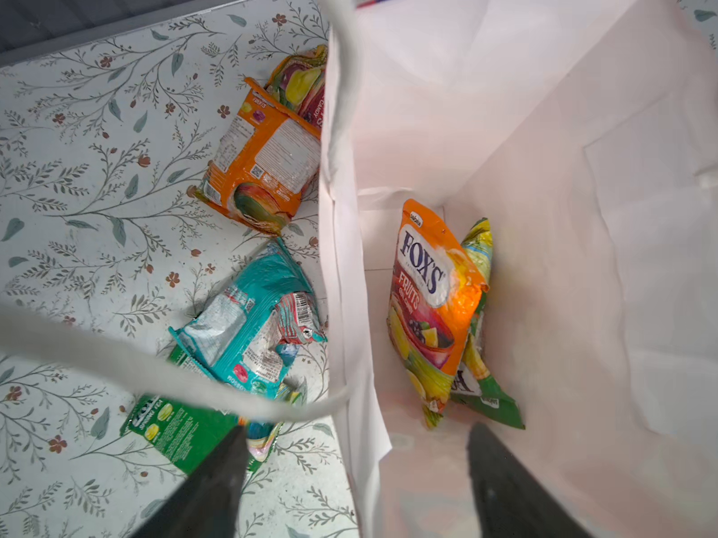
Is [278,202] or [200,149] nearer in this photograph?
[278,202]

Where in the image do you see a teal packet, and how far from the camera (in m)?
(247, 321), 0.308 m

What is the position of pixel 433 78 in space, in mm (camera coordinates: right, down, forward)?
(35, -85, 144)

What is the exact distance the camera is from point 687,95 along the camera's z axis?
9.9cm

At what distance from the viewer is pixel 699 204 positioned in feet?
0.362

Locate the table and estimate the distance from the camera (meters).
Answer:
(43,186), 0.377 meters

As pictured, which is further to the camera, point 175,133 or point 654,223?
point 175,133

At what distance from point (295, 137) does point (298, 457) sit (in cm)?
33.4

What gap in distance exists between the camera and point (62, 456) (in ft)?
1.099

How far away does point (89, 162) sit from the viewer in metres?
0.383

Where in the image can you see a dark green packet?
[177,428]

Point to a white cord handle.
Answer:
(65, 344)

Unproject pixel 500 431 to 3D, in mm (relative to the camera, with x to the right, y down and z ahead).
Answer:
(108, 115, 230)

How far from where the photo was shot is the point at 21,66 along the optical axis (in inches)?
15.71

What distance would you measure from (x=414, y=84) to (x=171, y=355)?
0.348 m

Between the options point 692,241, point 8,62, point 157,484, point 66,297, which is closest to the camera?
point 692,241

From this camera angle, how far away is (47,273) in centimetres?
36.3

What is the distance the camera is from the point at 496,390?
0.743 feet

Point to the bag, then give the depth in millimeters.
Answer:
(579, 233), 163 millimeters

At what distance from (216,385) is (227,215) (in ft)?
0.573

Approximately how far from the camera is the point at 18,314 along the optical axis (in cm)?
35.2

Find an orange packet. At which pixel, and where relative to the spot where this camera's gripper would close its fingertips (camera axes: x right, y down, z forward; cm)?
[430, 303], offset (5.4, -2.7, 12.9)

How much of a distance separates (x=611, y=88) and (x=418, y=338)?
0.177 metres
